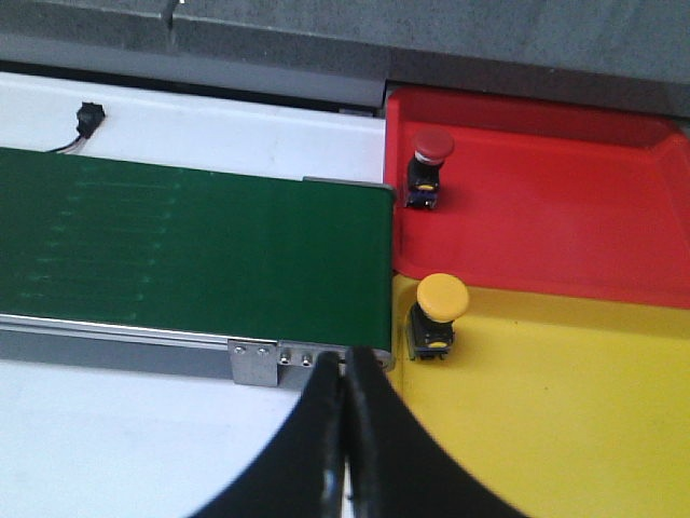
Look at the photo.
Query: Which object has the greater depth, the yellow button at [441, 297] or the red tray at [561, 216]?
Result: the red tray
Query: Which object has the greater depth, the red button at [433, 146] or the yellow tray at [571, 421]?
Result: the red button
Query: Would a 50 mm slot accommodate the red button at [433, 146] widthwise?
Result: yes
